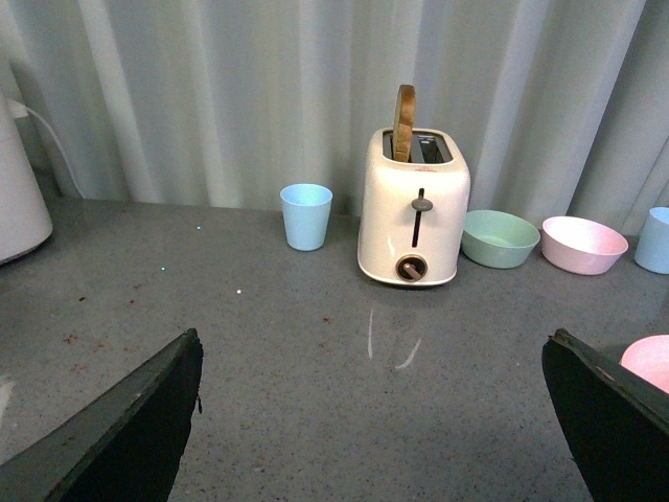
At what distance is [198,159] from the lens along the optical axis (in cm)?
75.1

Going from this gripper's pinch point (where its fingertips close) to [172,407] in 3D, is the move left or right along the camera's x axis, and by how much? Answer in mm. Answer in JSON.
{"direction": "left", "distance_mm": 41}

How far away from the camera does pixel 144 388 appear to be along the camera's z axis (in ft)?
0.25

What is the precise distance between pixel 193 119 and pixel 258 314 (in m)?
0.38

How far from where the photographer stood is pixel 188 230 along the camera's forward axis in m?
0.70

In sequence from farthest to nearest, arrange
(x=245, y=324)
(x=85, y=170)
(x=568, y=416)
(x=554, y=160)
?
1. (x=85, y=170)
2. (x=554, y=160)
3. (x=245, y=324)
4. (x=568, y=416)

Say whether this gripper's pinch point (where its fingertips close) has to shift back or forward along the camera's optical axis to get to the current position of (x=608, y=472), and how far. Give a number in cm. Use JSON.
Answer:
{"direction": "back", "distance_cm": 2.2}

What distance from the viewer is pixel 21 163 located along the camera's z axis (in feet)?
1.82

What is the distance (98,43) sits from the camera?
2.031ft

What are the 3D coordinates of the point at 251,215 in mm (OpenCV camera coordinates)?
(-151, -76, 765)

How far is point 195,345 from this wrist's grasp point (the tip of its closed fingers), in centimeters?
4.1

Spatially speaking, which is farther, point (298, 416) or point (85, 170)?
point (85, 170)

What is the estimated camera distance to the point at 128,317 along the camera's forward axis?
0.50 meters

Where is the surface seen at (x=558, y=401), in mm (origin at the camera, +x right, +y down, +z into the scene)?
(51, 33, 94)

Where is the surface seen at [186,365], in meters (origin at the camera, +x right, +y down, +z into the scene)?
(-0.031, 0.023, 0.089)

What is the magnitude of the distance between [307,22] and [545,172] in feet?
1.44

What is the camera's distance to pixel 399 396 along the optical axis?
412 mm

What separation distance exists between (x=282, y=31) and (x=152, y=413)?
25.37 inches

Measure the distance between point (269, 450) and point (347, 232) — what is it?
16.63 inches

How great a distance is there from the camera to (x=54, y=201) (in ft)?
2.60

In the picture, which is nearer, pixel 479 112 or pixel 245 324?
pixel 245 324

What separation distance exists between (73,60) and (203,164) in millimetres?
261

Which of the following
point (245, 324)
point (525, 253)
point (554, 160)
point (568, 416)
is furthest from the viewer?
point (554, 160)

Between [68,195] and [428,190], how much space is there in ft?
2.30

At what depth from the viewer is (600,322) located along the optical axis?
20.67 inches

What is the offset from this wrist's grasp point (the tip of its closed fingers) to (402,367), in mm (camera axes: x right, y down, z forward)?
(65, 96, 344)

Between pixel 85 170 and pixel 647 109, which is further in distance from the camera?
pixel 85 170
